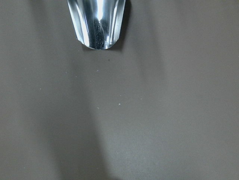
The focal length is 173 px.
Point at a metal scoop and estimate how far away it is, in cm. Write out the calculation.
Position in the image: (97, 22)
Edges: (73, 25), (121, 25)
Size in pixels = 121 - 73 = 48 px
Physical size ≈ 7.8 cm
Depth = focal length * physical size / size in pixels = 173 * 7.8 / 48 = 28.1 cm
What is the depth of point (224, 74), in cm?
30.0
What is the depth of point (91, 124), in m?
0.307
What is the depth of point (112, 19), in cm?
27.8
